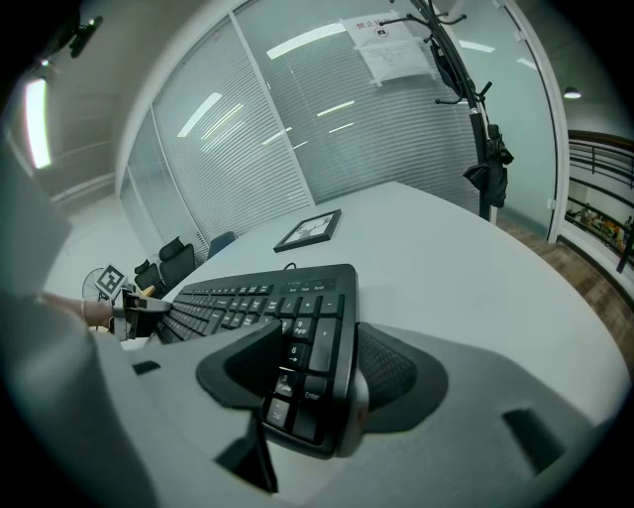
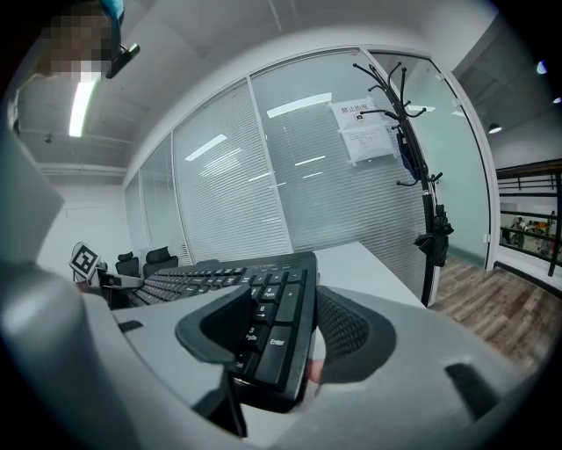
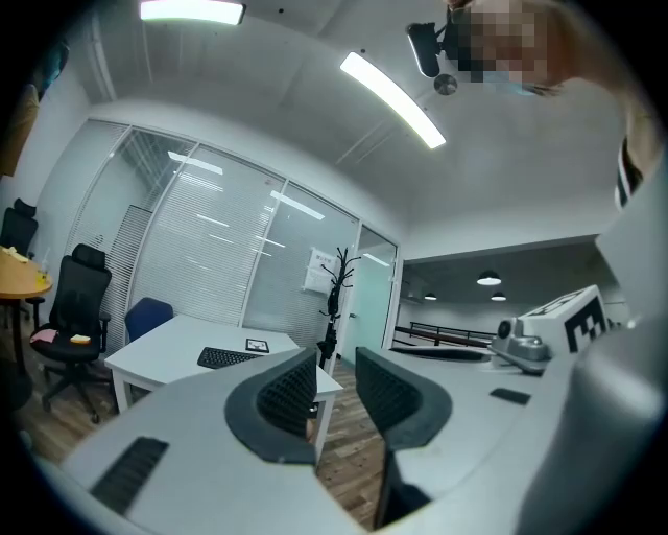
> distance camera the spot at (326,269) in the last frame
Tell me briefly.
Around 170.6 centimetres.
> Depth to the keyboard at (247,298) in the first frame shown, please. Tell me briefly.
Somewhere near 13.9 centimetres.
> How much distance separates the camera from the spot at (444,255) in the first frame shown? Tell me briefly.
The depth is 14.1 centimetres.
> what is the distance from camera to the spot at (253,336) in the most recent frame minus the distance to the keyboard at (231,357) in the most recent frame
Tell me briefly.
Something like 47.7 centimetres.
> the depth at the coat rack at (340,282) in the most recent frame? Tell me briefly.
Roughly 149.7 centimetres.
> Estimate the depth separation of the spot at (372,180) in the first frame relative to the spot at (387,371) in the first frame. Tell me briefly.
The spot at (372,180) in the first frame is farther by 62.6 centimetres.
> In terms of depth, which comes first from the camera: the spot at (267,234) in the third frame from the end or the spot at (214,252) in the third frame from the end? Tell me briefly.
the spot at (267,234) in the third frame from the end
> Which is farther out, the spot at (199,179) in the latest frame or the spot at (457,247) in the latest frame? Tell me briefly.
Looks like the spot at (457,247) in the latest frame.
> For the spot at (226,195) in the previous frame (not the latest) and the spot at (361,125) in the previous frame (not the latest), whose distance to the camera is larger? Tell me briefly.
The spot at (226,195) in the previous frame (not the latest), by depth.
